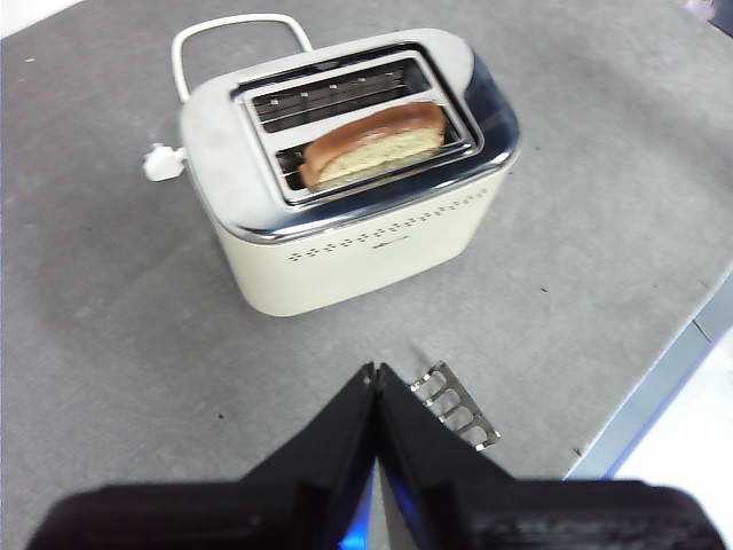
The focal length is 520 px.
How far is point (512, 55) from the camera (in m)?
0.69
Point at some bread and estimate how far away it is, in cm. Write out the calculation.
Position in the image: (397, 134)
Edge pixels: (300, 166), (443, 121)
Span in the image = sqrt((443 - 300)^2 + (166 - 121)^2) = 150 px
Physical span ≈ 10.7 cm
Distance = focal length * physical span / span in the image = 520 * 10.7 / 150 = 37.1 cm
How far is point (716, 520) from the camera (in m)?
0.48
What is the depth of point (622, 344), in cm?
54.1
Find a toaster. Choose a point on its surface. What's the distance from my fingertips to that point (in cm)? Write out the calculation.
Where the fingertips would meet: at (379, 400), depth ≈ 12.3 cm
Toaster: at (304, 249), depth ≈ 37.4 cm
Forward = object depth - fingertip depth = 37.4 - 12.3 = 25.1 cm
Right of the fingertips ≈ -5.2 cm
Down from the fingertips ≈ -4.9 cm
Distance = sqrt(forward^2 + right^2 + down^2) = sqrt(25.1^2 + (-5.2)^2 + (-4.9)^2) = 26.1 cm
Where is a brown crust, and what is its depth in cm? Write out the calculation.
Position in the image: (416, 115)
Edge pixels: (298, 168), (439, 107)
Span in the image = sqrt((439 - 298)^2 + (168 - 107)^2) = 154 px
Physical span ≈ 10.9 cm
Distance = focal length * physical span / span in the image = 520 * 10.9 / 154 = 36.8 cm
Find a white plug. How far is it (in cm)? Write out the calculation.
Position in the image: (164, 160)
Edge pixels: (160, 180), (167, 147)
Span in the image = sqrt((167 - 160)^2 + (180 - 147)^2) = 34 px
Physical span ≈ 3.6 cm
Distance = focal length * physical span / span in the image = 520 * 3.6 / 34 = 55.1 cm
